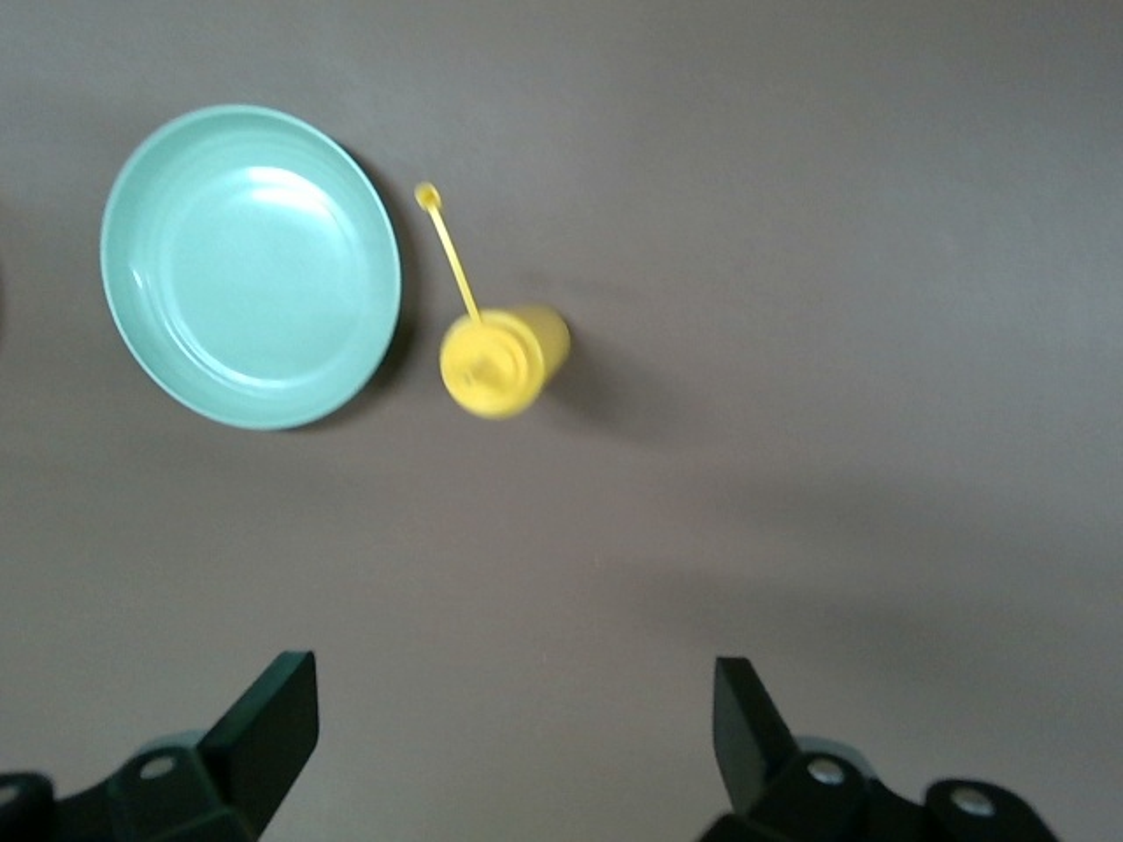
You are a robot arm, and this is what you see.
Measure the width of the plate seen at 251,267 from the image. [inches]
Somewhere near 7.7 inches.
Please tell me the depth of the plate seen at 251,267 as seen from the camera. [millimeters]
It's roughly 446 millimeters from the lens.
